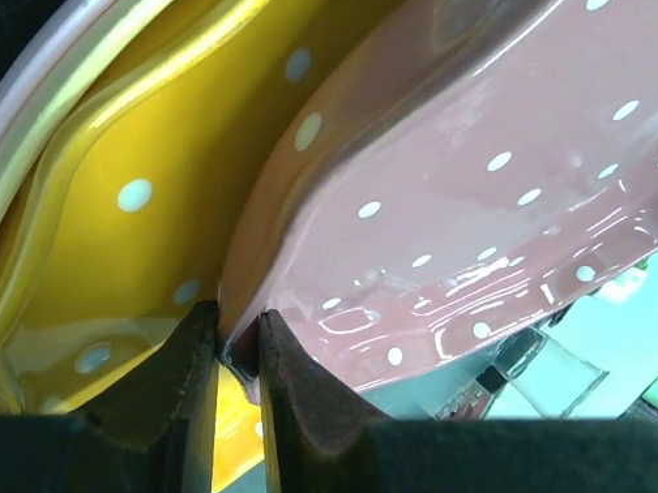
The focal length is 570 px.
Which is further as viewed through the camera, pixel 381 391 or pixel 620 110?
pixel 381 391

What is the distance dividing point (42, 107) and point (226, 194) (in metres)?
0.055

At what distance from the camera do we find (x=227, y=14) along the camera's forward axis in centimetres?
7.6

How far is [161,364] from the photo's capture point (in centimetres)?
9.7

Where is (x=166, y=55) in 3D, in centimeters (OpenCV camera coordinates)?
(-2.2, -2.6, 7.4)

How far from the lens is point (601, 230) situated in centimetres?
24.0

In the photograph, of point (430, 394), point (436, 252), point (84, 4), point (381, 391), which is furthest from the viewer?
point (430, 394)

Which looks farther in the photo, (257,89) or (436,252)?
(436,252)

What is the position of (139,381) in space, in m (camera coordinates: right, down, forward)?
(-0.031, 0.022, 0.088)

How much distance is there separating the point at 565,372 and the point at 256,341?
60.8 cm

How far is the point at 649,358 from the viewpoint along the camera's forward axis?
8.920 feet

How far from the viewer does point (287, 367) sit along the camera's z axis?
0.323 feet

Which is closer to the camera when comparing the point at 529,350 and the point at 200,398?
the point at 200,398

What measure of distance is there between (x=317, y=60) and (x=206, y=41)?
49mm

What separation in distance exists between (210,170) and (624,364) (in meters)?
2.967

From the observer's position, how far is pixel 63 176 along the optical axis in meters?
0.073

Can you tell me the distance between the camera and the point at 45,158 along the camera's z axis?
2.87 inches

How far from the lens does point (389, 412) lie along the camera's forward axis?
0.528 m

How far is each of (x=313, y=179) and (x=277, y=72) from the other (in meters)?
0.025

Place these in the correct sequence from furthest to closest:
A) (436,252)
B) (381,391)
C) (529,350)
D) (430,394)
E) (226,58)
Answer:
1. (529,350)
2. (430,394)
3. (381,391)
4. (436,252)
5. (226,58)

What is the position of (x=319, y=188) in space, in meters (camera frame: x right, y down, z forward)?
(-0.002, -0.011, 0.108)

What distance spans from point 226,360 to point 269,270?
30 mm

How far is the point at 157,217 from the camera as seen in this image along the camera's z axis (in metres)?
0.113
